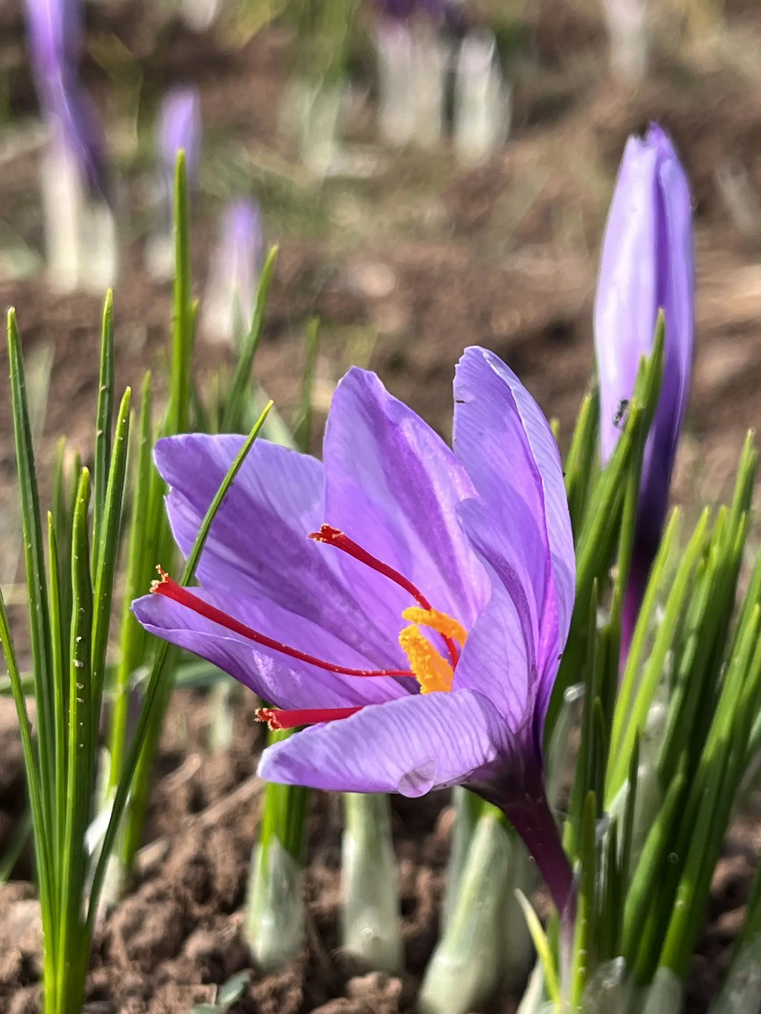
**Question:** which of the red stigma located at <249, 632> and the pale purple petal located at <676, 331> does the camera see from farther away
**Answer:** The pale purple petal.

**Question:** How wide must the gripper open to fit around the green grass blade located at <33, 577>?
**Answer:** 0.2 centimetres.

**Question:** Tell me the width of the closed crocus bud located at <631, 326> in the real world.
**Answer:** 1.2 centimetres.

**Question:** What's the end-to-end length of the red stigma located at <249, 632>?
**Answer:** 2.8 centimetres.

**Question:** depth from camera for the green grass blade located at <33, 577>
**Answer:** 18.9 centimetres.

